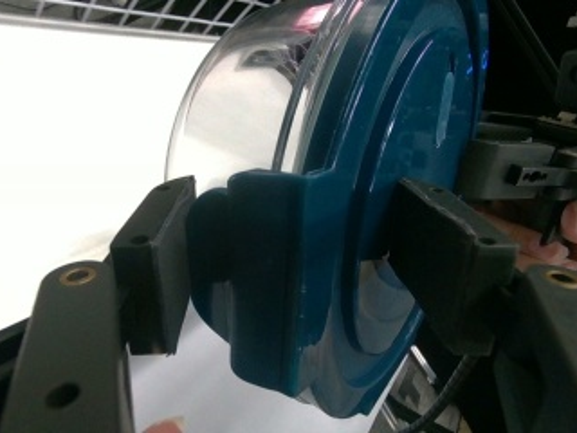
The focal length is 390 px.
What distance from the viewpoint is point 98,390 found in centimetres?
5.0

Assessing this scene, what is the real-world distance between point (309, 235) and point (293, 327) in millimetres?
23

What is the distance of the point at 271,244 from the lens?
0.283 feet

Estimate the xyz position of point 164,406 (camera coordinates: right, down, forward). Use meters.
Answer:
(-0.112, 0.173, 0.348)

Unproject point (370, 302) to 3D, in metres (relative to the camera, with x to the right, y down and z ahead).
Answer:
(0.026, 0.027, 0.125)

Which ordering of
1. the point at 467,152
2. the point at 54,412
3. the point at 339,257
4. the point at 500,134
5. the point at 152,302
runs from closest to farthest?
1. the point at 54,412
2. the point at 152,302
3. the point at 339,257
4. the point at 467,152
5. the point at 500,134

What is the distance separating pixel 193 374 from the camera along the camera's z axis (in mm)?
382

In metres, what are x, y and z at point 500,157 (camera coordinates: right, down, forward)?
(0.087, -0.024, 0.164)

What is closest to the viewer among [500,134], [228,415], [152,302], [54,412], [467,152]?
[54,412]

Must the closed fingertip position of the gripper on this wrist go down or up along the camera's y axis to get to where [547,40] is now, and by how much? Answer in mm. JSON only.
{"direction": "up", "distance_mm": 447}

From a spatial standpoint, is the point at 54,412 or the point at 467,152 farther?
the point at 467,152

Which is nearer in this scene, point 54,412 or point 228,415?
point 54,412

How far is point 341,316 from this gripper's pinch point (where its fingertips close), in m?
0.036

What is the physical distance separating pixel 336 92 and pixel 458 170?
0.106 metres

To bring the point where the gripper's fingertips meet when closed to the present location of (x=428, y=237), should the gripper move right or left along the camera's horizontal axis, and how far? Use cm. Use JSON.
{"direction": "right", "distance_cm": 3.3}

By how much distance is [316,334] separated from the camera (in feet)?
0.320

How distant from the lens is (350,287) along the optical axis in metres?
0.104

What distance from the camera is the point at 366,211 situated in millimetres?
99

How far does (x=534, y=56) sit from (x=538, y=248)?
1.042 meters

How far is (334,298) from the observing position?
0.104m

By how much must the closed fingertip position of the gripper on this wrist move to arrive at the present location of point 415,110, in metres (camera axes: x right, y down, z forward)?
(0.035, -0.025, 0.002)

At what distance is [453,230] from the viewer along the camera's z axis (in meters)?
0.083

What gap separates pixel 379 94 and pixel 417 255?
4.0 centimetres

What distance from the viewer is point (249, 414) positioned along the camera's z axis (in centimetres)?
40.8

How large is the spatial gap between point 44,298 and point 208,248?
39mm
